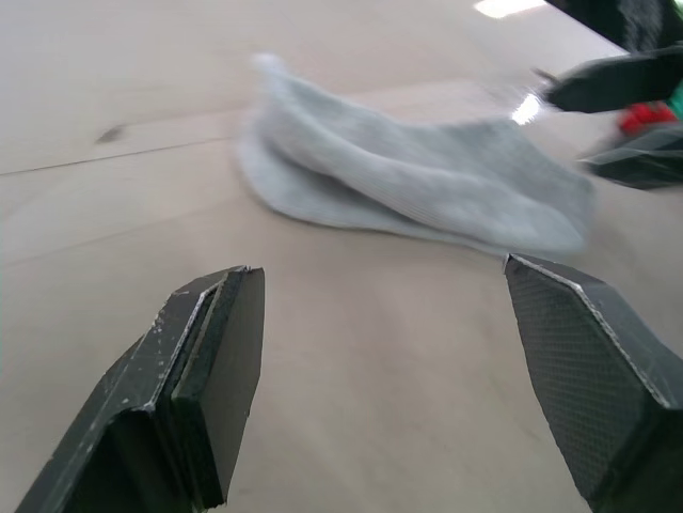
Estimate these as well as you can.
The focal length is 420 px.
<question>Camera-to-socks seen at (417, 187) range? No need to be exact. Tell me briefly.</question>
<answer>The camera is 8 inches from the socks seen at (417, 187).</answer>
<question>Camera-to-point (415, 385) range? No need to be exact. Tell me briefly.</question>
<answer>The camera is 6 inches from point (415, 385).</answer>
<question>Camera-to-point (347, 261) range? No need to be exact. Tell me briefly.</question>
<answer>The camera is 7 inches from point (347, 261).</answer>
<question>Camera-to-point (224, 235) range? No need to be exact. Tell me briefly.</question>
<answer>The camera is 6 inches from point (224, 235).</answer>
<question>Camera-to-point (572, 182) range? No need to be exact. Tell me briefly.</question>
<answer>The camera is 10 inches from point (572, 182).</answer>
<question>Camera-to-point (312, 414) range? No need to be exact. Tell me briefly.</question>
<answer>The camera is 5 inches from point (312, 414).</answer>
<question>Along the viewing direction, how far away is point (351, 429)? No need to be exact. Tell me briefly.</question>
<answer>Approximately 5 inches.</answer>
